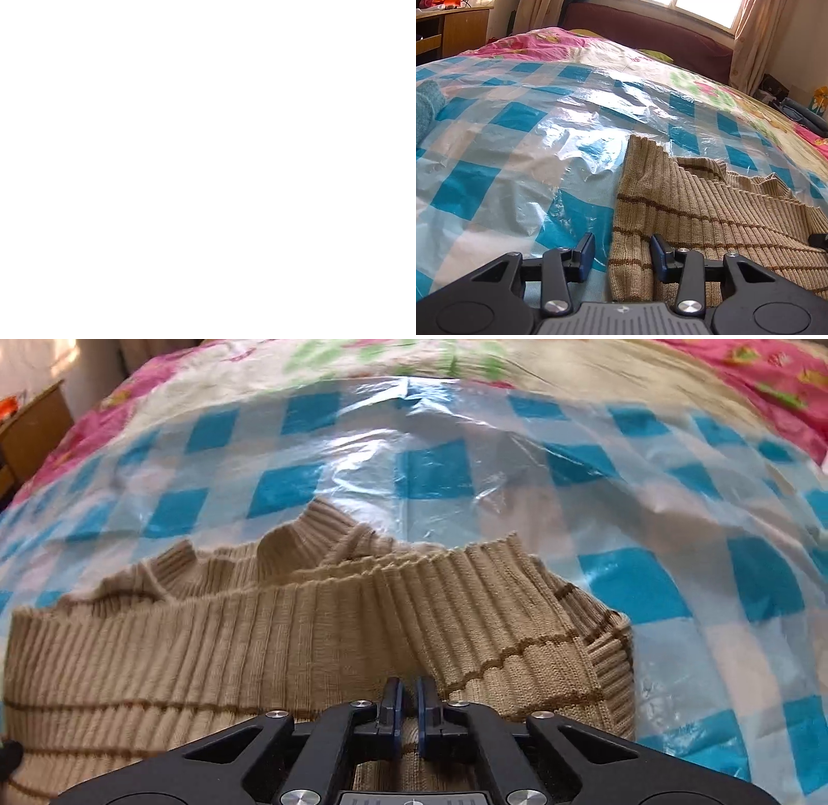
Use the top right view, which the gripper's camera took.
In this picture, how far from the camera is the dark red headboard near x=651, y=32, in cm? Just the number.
178.8
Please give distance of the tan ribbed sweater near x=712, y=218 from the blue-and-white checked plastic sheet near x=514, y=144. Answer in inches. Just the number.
7.8
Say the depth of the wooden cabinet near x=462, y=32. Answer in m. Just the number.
0.834
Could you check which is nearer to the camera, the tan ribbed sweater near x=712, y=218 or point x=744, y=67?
tan ribbed sweater near x=712, y=218
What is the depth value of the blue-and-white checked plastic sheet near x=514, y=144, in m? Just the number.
0.208
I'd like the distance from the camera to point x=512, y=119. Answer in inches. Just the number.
9.4
